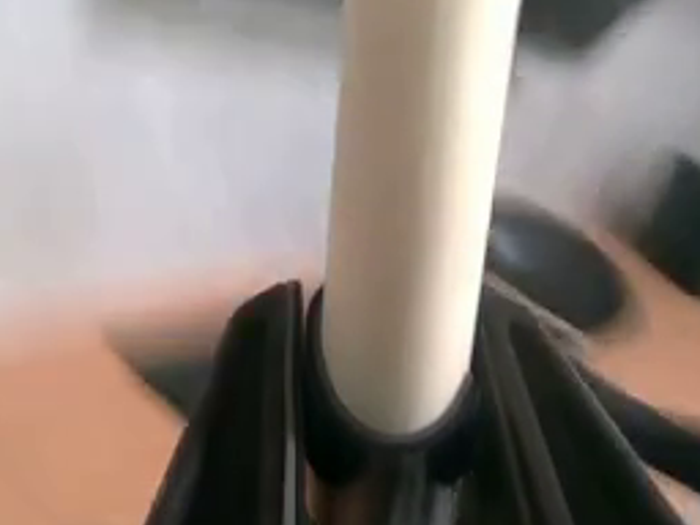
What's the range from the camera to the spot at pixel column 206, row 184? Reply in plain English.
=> Estimated at 987 mm.
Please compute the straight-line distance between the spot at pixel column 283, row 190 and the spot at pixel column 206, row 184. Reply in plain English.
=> Around 141 mm, point to point.
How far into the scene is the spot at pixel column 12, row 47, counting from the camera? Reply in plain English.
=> 688 mm, roughly.
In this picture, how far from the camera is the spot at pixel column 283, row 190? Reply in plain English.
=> 1106 mm or so.
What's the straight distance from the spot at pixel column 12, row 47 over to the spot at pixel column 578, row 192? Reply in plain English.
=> Somewhere around 1250 mm.
